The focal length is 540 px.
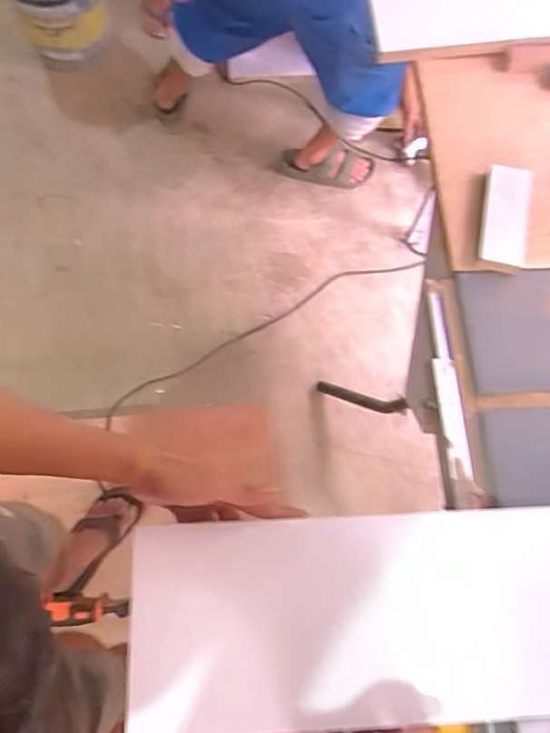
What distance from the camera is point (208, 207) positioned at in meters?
1.64

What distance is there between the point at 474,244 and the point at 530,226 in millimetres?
82

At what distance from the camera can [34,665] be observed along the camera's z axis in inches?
16.47

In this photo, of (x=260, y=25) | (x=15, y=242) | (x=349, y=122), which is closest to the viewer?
(x=260, y=25)

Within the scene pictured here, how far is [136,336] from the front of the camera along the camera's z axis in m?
1.51

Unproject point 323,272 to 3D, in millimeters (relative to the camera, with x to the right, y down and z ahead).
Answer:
(143, -276, 1602)

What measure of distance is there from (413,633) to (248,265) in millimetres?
1241

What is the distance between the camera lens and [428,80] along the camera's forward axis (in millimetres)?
742

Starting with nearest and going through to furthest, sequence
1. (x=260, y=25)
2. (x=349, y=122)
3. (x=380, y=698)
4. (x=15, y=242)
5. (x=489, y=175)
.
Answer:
(x=380, y=698) < (x=489, y=175) < (x=260, y=25) < (x=349, y=122) < (x=15, y=242)

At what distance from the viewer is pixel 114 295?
1551mm

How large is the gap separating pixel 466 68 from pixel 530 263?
30.1 centimetres

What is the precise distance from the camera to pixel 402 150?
1672 mm

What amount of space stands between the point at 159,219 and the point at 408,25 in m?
0.96

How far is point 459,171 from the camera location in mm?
716

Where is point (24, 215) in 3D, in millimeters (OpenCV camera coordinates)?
(-743, -449, 1618)

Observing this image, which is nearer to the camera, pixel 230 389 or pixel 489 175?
pixel 489 175

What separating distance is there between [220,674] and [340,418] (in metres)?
0.99

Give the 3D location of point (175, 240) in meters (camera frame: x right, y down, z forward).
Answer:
(-0.294, -0.372, 1.611)

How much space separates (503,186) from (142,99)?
1.39 m

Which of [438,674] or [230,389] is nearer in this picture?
[438,674]

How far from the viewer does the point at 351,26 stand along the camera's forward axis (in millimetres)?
1055

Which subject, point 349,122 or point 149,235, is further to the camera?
point 149,235

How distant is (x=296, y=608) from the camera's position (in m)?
0.52
